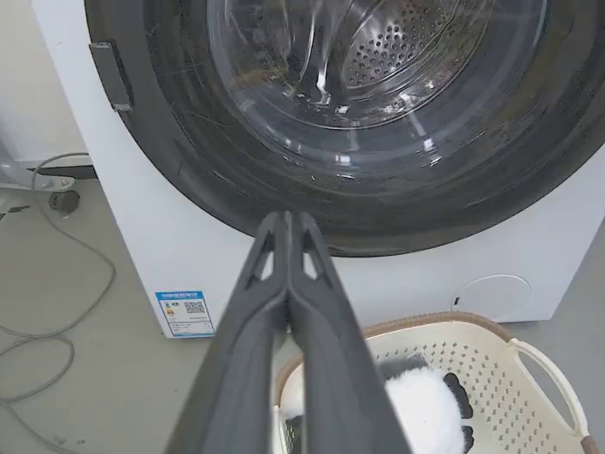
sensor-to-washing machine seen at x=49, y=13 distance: 349 millimetres
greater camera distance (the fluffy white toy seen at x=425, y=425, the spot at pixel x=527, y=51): the fluffy white toy seen at x=425, y=425
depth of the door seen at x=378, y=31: 412 millimetres
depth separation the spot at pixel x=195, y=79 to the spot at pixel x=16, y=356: 315 millimetres
